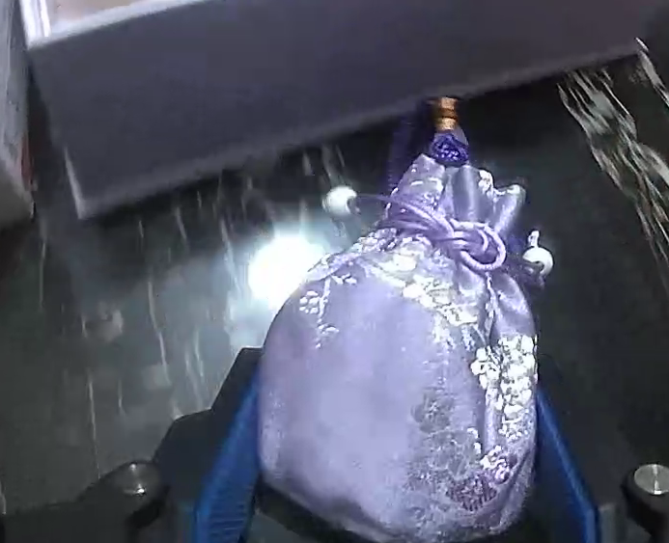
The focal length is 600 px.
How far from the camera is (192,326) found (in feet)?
0.46

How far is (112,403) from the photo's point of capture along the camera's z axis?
5.08 inches

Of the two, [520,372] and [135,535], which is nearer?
[135,535]

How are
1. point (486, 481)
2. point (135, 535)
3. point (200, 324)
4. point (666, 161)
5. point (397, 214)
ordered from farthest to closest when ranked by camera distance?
point (666, 161) > point (200, 324) > point (397, 214) > point (486, 481) > point (135, 535)

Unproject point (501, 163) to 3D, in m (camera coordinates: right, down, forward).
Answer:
(0.051, -0.033, 0.174)

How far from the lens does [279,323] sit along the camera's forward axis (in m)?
0.11

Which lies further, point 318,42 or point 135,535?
point 318,42

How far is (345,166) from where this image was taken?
0.17 metres

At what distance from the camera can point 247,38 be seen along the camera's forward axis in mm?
125

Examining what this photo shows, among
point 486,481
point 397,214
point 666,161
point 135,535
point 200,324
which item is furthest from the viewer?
point 666,161

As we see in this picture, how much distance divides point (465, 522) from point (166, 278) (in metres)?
0.09

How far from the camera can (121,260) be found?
146 mm

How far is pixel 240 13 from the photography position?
0.12 metres

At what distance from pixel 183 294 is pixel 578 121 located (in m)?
0.14

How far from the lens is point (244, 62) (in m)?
0.13

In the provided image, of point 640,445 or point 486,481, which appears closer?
point 486,481

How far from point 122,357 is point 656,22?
256mm

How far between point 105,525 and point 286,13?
0.11 metres

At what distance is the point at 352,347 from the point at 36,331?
0.09 meters

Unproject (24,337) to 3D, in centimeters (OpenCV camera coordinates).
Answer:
(-7.8, 1.8, 13.4)

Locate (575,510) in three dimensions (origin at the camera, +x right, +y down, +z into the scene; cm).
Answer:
(3.4, 3.6, 7.7)

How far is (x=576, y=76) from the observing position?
19.8cm

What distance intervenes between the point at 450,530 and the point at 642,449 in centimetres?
7.1
